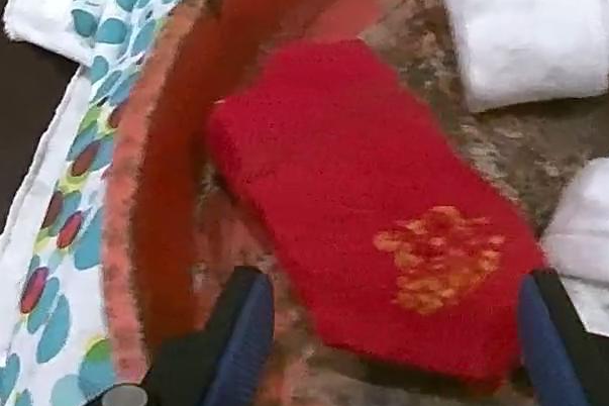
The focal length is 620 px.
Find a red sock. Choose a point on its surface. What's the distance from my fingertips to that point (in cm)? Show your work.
Where the fingertips would meet: at (392, 276), depth: about 13.1 cm
Red sock: at (406, 258), depth: about 13.9 cm
Ahead = object depth - fingertip depth = 13.9 - 13.1 = 0.8 cm
Right of the fingertips: about 0.3 cm
Down from the fingertips: about -0.2 cm
Straight-line distance = sqrt(ahead^2 + right^2 + down^2) = sqrt(0.8^2 + 0.3^2 + (-0.2)^2) = 0.9 cm
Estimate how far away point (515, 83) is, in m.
0.198
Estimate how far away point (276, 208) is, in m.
0.151
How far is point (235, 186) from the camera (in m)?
0.167
